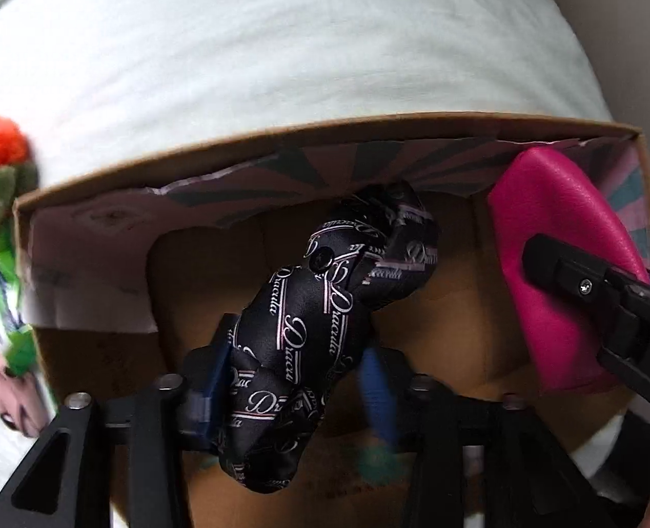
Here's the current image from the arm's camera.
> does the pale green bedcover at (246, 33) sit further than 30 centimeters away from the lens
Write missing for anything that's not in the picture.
No.
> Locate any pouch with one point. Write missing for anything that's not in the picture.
(552, 198)
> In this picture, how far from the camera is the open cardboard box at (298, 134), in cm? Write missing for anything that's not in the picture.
7.7 centimeters.
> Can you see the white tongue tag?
No.
